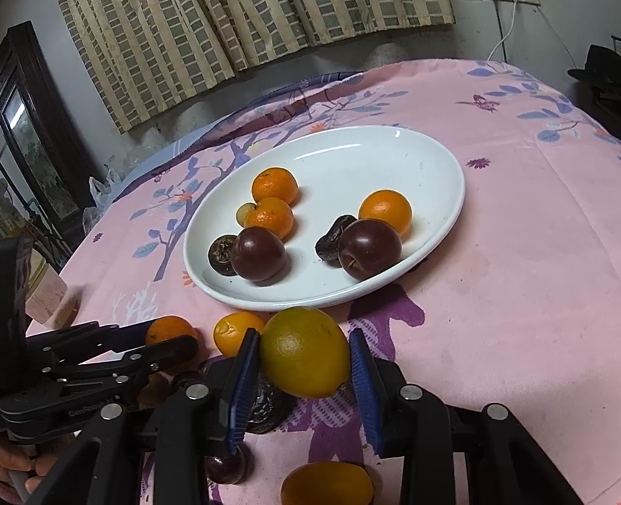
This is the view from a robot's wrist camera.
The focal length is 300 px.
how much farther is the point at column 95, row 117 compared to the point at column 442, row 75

64.5cm

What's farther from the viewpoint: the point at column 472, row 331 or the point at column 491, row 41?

the point at column 491, row 41

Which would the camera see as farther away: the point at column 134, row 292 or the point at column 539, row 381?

the point at column 134, row 292

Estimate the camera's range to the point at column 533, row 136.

24.6cm

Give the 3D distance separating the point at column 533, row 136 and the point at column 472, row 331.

26.0cm

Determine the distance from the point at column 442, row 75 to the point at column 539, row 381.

56.4cm

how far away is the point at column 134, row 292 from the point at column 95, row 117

143.7cm

